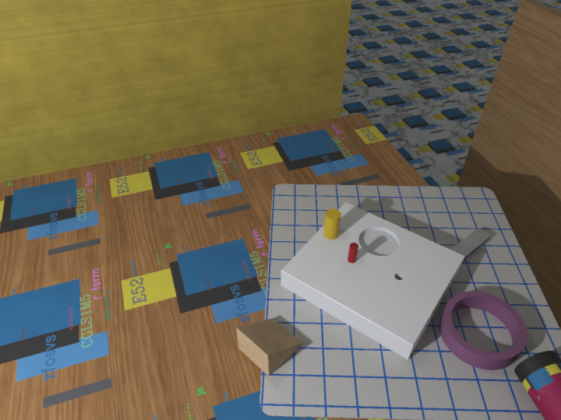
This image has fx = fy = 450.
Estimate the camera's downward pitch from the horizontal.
~43°
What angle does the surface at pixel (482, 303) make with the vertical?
~0°
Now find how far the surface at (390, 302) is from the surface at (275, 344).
~148 millimeters
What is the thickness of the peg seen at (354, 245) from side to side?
~11 millimeters
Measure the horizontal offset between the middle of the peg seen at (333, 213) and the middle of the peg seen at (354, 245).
~52 millimeters
